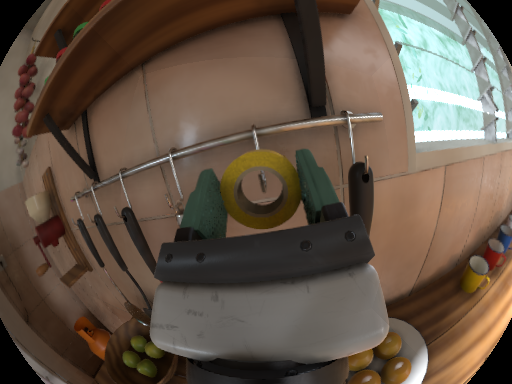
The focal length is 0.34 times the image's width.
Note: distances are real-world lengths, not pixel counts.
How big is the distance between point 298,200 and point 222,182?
59mm

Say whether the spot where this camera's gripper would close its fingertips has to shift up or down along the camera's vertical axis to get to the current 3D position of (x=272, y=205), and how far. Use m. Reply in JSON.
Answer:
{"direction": "down", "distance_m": 0.022}

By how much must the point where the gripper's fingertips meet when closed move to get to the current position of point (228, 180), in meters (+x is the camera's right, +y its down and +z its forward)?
(-0.022, 0.002, -0.005)

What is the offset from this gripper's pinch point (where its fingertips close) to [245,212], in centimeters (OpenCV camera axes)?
(-1.0, 2.7, 0.3)

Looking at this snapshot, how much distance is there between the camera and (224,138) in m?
0.172

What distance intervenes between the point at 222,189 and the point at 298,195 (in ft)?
0.188

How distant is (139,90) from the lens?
7.61 inches

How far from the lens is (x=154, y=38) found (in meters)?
0.131

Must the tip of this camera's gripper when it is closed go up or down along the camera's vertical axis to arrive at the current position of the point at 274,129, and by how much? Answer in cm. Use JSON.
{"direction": "up", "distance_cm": 5.2}

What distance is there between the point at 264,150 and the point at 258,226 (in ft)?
0.196

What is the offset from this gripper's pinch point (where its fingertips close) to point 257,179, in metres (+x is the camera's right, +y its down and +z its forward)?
(0.000, -0.006, 0.093)

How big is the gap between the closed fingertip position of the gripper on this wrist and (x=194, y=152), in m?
0.092

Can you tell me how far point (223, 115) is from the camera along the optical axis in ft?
0.660

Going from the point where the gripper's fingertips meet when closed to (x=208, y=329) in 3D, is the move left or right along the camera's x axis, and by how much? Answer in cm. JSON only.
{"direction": "left", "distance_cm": 1.8}

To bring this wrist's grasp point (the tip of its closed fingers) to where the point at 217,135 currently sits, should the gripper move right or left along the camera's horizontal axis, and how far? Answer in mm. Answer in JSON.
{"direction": "left", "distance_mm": 51}

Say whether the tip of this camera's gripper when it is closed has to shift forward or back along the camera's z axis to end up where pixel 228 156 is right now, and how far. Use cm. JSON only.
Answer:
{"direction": "forward", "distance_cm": 8.7}

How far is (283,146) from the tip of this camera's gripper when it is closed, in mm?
95

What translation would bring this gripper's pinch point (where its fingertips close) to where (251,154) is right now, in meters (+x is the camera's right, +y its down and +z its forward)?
(-0.005, -0.015, -0.012)

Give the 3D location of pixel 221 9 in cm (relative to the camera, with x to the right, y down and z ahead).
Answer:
(-4.1, -21.7, 11.8)

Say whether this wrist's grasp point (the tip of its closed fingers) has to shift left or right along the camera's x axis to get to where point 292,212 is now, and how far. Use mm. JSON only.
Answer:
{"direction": "right", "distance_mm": 26}
